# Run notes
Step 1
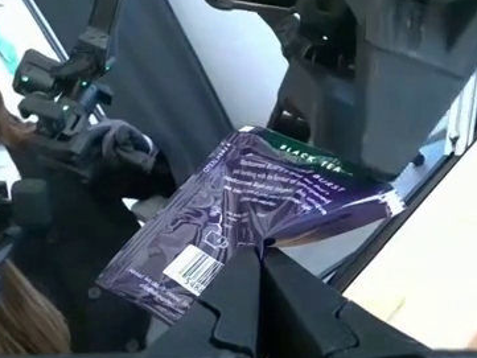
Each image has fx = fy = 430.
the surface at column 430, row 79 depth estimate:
12.3 centimeters
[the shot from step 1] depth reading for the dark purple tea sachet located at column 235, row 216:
12.1 centimeters
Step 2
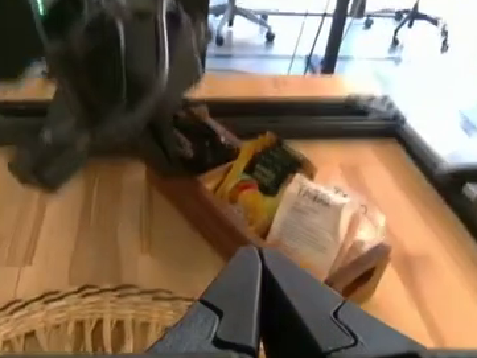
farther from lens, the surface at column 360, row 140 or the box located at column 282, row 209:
The surface at column 360, row 140
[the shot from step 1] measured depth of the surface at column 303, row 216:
11.3 centimeters
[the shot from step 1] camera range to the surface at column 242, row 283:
8.1 centimeters
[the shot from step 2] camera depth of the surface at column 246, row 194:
37.6 centimeters
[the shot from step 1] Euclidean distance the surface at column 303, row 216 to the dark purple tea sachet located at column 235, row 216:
2.0 centimeters
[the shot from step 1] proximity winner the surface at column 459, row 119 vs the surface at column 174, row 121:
The surface at column 459, row 119
